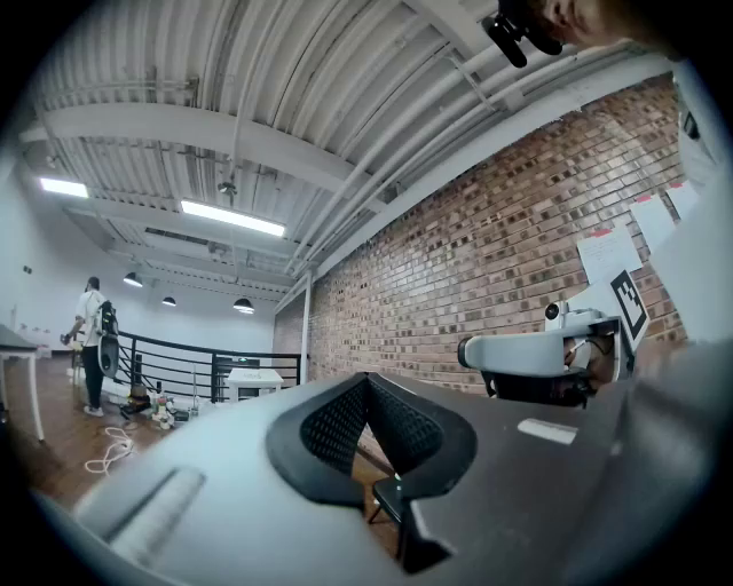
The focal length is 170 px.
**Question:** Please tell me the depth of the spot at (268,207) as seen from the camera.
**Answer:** 2.200 m from the camera.

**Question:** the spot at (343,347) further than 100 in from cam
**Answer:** no

